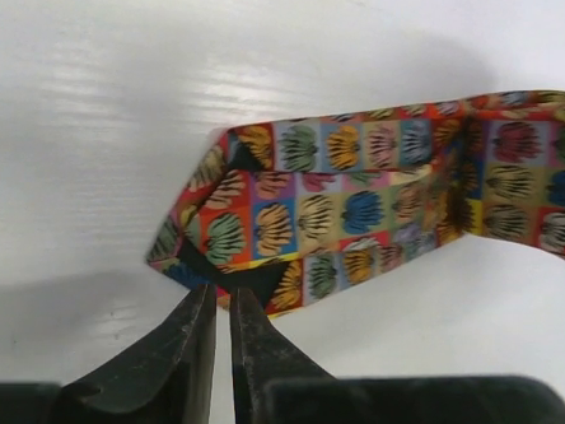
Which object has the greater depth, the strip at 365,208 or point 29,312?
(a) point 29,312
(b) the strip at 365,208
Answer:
b
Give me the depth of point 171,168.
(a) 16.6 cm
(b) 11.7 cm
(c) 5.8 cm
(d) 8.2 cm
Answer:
a
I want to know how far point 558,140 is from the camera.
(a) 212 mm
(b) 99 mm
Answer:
a
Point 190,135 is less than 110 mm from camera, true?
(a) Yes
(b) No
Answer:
b
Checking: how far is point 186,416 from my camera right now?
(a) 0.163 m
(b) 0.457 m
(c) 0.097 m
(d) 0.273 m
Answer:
c
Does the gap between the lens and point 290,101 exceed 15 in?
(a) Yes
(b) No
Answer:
b
